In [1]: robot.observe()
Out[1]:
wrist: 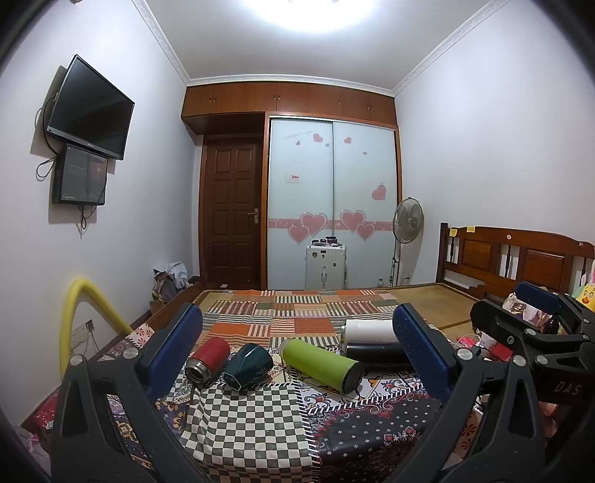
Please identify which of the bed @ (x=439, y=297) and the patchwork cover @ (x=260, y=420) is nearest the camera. patchwork cover
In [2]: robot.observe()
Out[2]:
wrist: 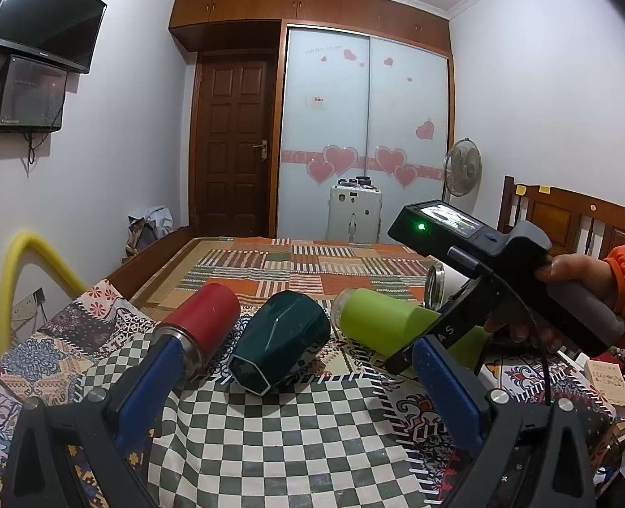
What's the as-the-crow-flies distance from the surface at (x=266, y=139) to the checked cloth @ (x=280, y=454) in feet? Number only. 9.1
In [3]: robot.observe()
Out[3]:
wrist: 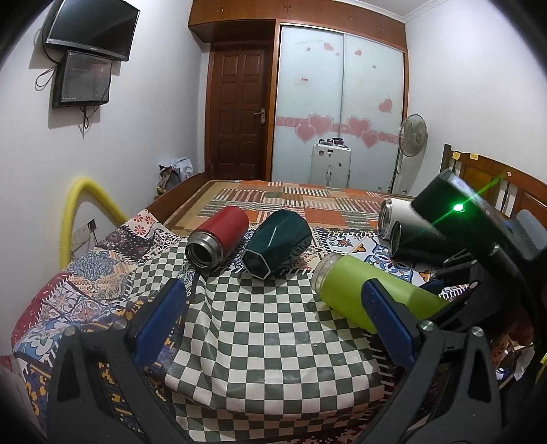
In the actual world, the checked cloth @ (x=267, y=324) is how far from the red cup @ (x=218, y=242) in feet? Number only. 0.4
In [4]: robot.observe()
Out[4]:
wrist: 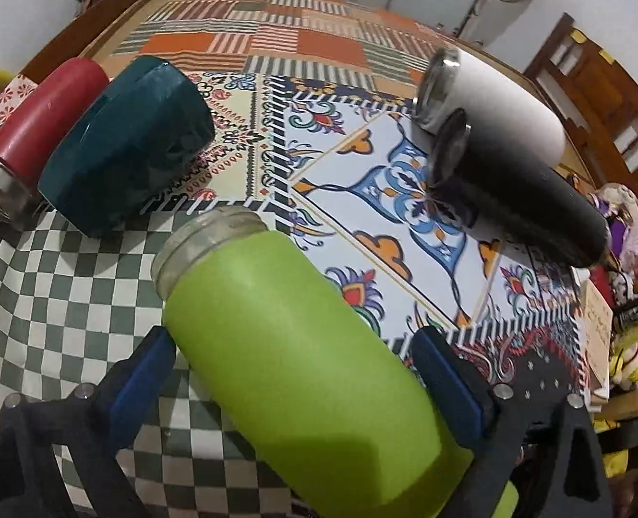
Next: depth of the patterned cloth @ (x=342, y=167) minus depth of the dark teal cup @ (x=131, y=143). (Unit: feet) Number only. 0.3
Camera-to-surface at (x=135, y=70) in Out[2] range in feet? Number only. 4.2
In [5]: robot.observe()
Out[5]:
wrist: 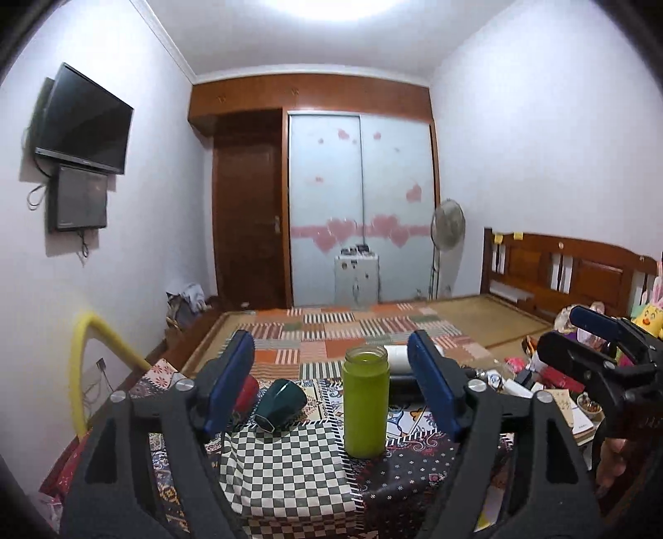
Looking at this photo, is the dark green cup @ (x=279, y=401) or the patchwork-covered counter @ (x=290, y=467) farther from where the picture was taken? dark green cup
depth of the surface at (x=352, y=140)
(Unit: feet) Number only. 7.4
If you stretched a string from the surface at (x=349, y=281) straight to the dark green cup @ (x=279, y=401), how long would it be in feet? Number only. 5.6
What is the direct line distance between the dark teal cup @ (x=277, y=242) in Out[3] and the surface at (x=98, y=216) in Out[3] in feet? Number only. 4.3
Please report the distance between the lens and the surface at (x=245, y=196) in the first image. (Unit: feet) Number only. 9.5
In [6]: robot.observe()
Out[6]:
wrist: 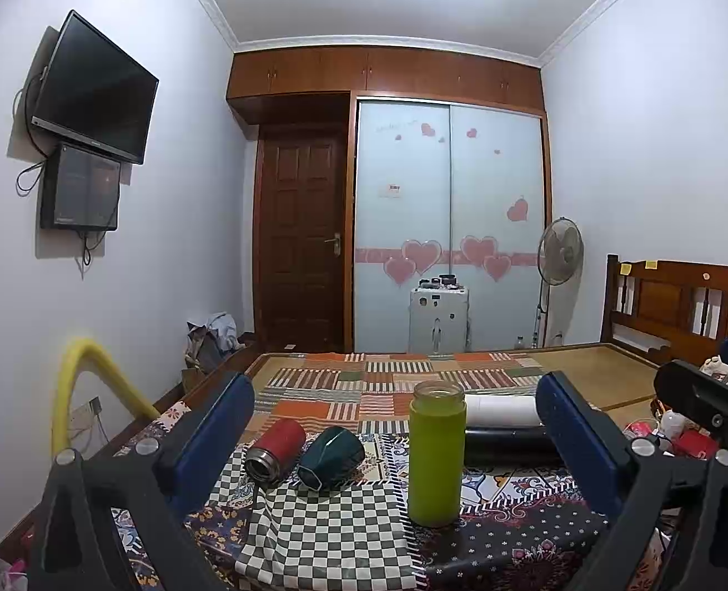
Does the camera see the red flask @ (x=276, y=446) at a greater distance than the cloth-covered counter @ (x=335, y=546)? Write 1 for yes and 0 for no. 1
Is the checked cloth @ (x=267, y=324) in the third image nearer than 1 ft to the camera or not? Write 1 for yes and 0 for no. 1
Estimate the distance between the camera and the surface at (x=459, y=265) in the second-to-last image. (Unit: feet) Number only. 7.0
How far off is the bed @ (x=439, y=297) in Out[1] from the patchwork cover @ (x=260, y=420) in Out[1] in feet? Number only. 4.9
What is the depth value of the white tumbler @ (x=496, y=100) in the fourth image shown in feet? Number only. 0.6
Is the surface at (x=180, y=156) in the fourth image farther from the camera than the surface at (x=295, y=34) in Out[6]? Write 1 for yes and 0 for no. 0
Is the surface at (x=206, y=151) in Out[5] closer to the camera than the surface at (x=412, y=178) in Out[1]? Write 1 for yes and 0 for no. 0
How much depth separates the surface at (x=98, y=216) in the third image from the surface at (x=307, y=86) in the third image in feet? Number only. 2.9
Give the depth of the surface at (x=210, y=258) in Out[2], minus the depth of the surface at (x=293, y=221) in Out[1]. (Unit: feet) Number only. -4.3
